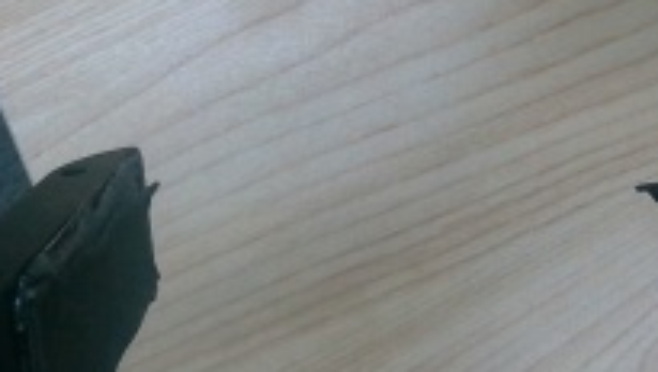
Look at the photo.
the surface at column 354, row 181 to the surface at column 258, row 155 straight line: 0.027 m
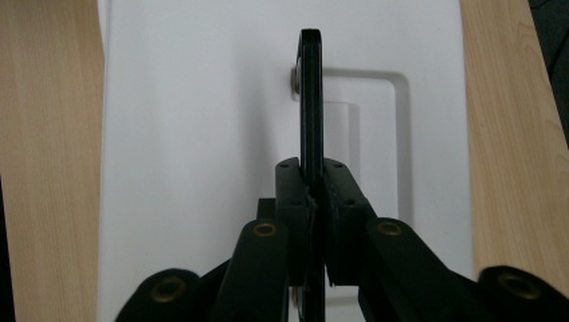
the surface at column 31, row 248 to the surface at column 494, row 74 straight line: 0.526 m
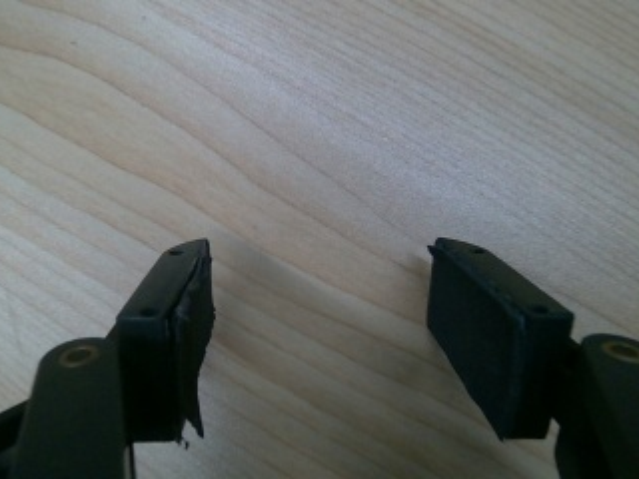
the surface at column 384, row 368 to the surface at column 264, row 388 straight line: 0.036 m
